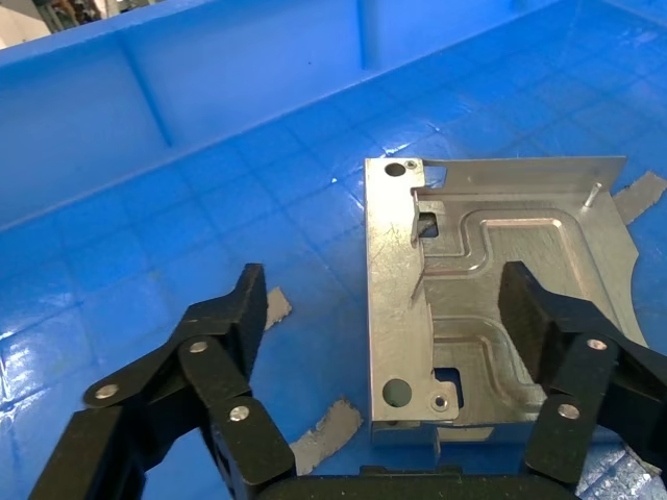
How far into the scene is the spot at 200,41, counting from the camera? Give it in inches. about 13.7in
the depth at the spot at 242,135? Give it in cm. about 41.1cm
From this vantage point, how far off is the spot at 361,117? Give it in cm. about 41.4cm
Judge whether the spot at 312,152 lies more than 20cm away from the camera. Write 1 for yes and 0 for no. 1
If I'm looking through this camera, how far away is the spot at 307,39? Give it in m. about 0.391m
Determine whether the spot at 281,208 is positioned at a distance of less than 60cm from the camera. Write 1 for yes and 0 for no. 1
